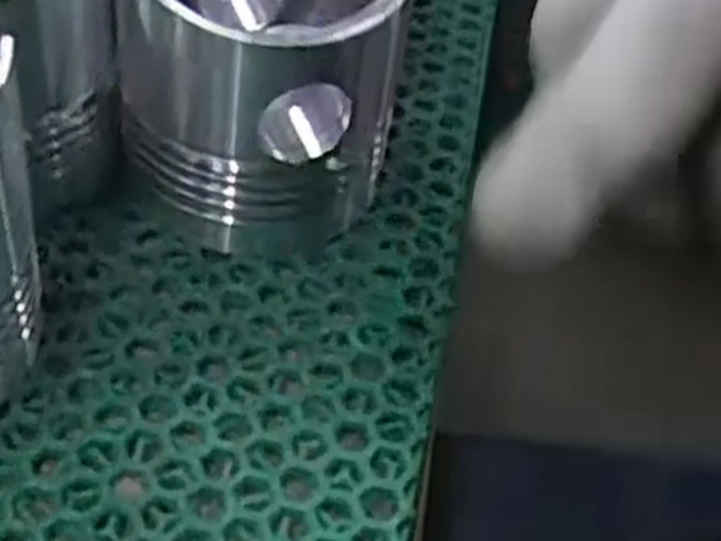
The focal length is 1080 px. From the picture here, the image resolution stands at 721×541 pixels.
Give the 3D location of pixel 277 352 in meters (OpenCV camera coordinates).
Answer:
(-0.024, 0.023, 0.311)

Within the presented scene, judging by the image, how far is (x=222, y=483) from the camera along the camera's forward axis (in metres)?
0.278

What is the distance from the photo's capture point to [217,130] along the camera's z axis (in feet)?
0.969

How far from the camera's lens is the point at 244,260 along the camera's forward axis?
329 mm

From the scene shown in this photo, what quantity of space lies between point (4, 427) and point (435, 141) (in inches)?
6.96

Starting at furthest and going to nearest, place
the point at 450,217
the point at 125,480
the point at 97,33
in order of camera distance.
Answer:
the point at 450,217 → the point at 97,33 → the point at 125,480

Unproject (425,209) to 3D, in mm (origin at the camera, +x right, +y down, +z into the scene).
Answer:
(21, -20, 359)

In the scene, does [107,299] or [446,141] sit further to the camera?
[446,141]

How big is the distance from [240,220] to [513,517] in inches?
6.97

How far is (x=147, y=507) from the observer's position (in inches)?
10.69

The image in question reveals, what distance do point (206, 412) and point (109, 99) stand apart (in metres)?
0.100

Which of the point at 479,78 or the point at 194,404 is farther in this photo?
the point at 479,78

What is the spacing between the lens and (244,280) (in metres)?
0.325

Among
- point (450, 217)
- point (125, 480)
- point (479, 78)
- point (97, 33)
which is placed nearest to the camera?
point (125, 480)

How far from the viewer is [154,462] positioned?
11.02 inches

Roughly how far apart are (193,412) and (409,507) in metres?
0.062

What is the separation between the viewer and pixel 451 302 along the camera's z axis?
32.7 centimetres

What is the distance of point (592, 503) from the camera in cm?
42.1

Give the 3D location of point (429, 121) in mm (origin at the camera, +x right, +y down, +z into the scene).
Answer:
(24, -53, 384)

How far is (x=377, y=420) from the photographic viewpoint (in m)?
0.300

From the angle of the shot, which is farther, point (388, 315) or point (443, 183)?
point (443, 183)

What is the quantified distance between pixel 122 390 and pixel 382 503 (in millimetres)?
76

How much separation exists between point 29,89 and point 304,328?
113 mm
